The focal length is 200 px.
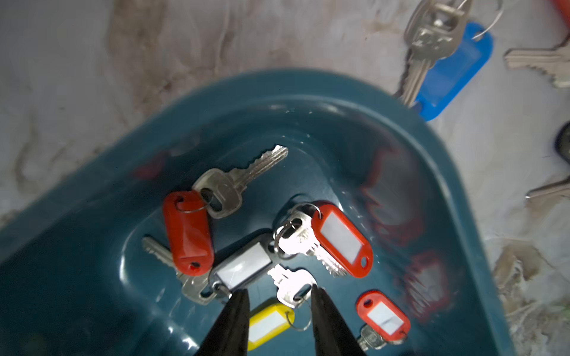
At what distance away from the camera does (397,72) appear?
10.0cm

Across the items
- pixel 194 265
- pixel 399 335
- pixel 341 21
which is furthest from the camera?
pixel 399 335

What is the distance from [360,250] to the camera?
120 mm

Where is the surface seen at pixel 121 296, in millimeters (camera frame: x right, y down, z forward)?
(-91, 59, 114)

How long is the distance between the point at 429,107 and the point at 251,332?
0.162 m

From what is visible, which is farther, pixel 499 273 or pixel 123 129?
pixel 499 273

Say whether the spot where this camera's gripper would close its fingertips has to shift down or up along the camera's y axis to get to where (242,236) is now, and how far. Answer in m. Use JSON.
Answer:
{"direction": "up", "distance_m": 0.023}

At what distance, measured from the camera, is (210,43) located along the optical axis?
3.48 inches

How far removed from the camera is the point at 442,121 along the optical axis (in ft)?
0.360

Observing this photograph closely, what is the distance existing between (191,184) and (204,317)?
82 millimetres

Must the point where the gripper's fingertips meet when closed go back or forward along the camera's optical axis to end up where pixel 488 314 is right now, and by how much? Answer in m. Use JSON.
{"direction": "back", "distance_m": 0.035}

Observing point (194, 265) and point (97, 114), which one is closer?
point (97, 114)

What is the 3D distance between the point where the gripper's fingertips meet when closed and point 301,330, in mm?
59

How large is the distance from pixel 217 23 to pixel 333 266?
13.3 centimetres

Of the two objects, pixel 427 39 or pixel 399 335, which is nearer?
pixel 427 39

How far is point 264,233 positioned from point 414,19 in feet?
0.405

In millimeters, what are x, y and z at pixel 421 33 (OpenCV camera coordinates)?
(66, -67, 95)

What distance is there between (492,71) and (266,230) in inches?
5.65

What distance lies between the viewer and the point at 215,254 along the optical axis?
4.53 inches

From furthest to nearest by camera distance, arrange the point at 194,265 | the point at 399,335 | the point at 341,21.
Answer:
the point at 399,335, the point at 194,265, the point at 341,21

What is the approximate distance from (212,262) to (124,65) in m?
0.098

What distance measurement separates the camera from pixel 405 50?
0.097 m

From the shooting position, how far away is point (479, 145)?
116mm

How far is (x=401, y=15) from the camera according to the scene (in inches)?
3.66

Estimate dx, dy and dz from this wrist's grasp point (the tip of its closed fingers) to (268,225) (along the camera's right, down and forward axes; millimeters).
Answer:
(-8, -29, 18)

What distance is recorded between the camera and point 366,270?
0.410 ft

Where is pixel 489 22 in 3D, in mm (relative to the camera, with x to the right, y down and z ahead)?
(101, -74, 98)
